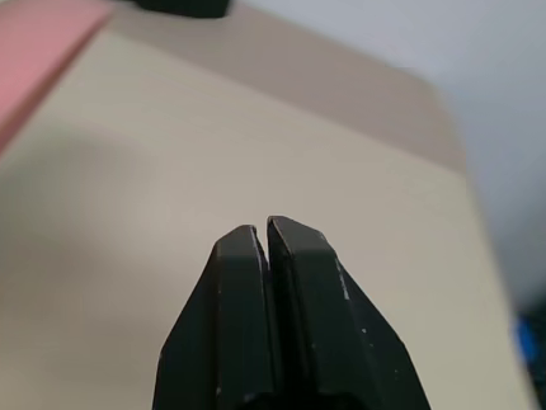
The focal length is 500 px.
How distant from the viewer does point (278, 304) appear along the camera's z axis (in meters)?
0.076

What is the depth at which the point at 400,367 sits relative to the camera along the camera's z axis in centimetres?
6.5

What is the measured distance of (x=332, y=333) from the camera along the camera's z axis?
2.54 inches

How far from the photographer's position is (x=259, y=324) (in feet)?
0.212

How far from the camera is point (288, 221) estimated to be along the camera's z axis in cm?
9.0

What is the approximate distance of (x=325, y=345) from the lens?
6.3 cm

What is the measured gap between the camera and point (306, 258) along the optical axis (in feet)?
0.248

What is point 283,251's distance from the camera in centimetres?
7.9
